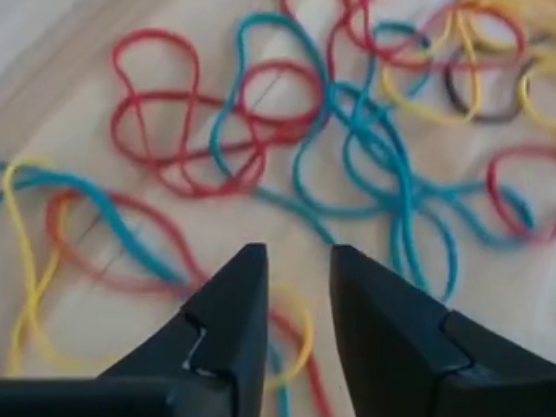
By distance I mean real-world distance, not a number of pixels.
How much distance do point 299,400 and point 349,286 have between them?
0.250 feet

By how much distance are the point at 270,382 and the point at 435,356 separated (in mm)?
97

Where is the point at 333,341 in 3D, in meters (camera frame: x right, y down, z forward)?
(0.017, 0.041, 0.165)

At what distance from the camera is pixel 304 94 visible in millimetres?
202

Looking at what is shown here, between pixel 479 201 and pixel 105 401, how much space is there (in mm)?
184

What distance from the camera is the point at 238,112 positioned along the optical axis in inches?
7.60

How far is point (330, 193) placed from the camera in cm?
18.6

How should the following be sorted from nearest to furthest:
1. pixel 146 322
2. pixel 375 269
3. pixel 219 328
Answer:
1. pixel 219 328
2. pixel 375 269
3. pixel 146 322

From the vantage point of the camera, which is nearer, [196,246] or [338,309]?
[338,309]

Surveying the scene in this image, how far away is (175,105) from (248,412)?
0.464 ft

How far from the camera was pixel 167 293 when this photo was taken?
16.1cm

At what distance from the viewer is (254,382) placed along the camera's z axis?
73 mm

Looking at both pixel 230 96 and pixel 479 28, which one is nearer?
pixel 230 96

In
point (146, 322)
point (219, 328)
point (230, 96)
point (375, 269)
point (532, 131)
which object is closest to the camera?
point (219, 328)

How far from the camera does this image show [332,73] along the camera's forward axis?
0.683 feet

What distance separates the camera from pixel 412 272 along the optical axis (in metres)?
0.178

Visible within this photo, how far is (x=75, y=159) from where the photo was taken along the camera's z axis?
0.174 m

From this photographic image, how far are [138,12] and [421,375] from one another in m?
0.185

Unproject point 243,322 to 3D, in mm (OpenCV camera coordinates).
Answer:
(-5, 15, 72)

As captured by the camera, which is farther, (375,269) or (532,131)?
(532,131)

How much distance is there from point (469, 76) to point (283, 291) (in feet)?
0.408

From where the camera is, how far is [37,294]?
15.3 centimetres

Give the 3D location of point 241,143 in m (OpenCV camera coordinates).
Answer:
(-0.013, -0.024, 0.188)
